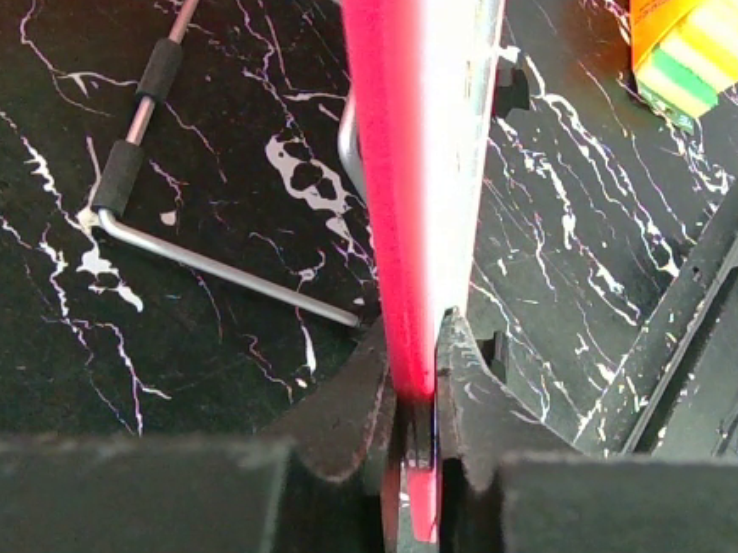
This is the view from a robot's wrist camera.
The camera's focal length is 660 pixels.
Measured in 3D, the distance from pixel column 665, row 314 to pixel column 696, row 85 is 17.3 cm.
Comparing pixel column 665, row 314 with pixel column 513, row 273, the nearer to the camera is pixel column 513, row 273.
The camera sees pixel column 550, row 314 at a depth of 33.9 cm.
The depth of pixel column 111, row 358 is 22.5 cm.
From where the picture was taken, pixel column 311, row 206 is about 28.0 cm away.
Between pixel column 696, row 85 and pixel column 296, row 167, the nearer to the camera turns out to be pixel column 296, row 167.
